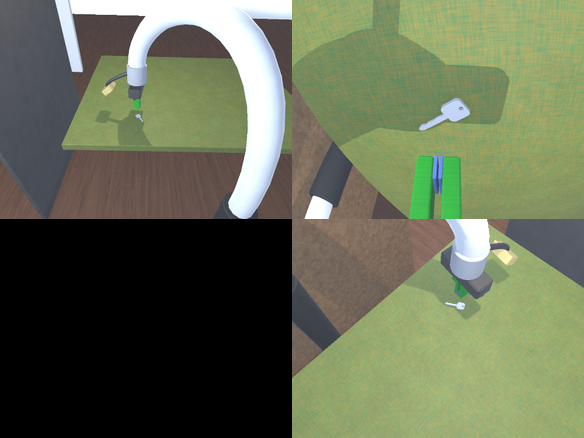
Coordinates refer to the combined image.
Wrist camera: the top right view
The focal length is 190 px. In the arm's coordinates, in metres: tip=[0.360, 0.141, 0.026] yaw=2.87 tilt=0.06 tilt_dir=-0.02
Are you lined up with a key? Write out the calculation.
Key: pixel (449, 112)
Going straight down, the gripper lands at: (446, 109)
Gap right in the picture ~ 0.002 m
Gap up in the picture ~ -0.004 m
Picture right, in the arm's axes = (cos(yaw), sin(yaw)) = (cos(2.87), sin(2.87)) = (-0.963, 0.268)
Picture up, in the arm's axes = (-sin(yaw), cos(yaw)) = (-0.268, -0.963)
Move = gap right * picture right + gap up * picture up = 0.002 * (-0.963, 0.268) + (-0.004) * (-0.268, -0.963) = (-0.001, 0.004) m
Goal = tip + move = (0.360, 0.141) + (-0.001, 0.004) = (0.359, 0.145) m
Distance to move = sqrt((-0.001)**2 + 0.004**2) = 0.004 m
Lined up (within 0.02 m)? 0.004 < 0.02, so yes
